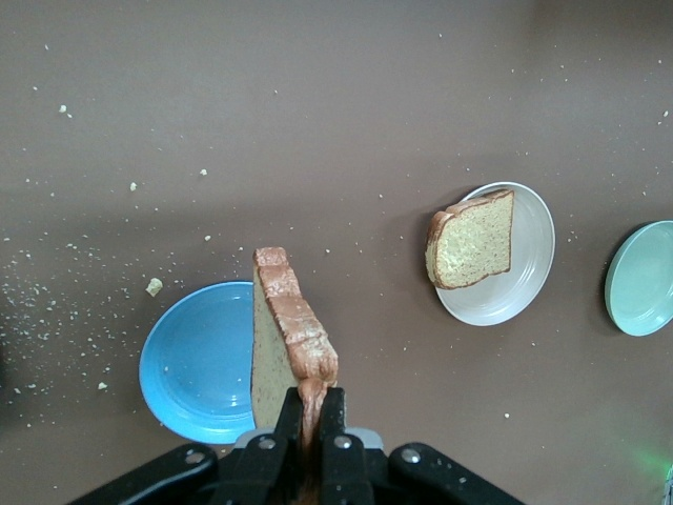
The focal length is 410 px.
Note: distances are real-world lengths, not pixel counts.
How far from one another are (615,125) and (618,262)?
20.6cm

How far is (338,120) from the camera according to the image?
0.451m

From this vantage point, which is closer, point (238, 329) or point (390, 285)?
point (238, 329)

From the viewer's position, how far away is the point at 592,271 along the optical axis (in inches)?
25.29

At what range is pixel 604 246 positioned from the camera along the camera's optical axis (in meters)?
0.638

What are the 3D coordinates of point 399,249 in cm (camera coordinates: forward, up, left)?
(51.6, 0.9, -7.4)

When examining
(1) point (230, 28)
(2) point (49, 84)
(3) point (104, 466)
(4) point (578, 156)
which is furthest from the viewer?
(4) point (578, 156)

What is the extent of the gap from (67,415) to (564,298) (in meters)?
0.680

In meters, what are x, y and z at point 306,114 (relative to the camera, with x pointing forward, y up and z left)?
(0.438, 0.154, 0.037)

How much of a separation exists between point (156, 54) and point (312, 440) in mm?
386

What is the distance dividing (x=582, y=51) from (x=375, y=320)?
45.2 cm

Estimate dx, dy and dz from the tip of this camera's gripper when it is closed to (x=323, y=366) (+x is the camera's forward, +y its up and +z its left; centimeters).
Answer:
(-1.4, 2.2, -0.4)

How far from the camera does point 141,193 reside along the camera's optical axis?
40.2cm

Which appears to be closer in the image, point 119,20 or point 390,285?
point 119,20

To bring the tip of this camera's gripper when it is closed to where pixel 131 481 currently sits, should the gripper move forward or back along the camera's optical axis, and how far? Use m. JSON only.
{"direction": "back", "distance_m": 0.066}

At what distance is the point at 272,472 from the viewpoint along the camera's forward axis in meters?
0.102

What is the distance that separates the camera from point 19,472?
1.389 ft

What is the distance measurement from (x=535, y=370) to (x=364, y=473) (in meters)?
0.647

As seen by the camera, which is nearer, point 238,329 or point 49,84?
point 49,84

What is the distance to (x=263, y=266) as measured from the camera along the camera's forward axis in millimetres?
207

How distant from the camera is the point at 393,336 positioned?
0.543 m

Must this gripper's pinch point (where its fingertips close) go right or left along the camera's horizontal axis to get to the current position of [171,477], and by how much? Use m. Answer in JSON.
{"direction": "left", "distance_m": 0.031}

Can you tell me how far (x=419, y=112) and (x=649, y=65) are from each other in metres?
0.382

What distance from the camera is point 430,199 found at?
51.4cm

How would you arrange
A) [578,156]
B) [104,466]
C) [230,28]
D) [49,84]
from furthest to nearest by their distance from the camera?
1. [578,156]
2. [104,466]
3. [230,28]
4. [49,84]

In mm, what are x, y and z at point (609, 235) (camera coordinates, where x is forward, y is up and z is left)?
(637, 35, -424)

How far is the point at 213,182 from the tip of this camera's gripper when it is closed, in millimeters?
318
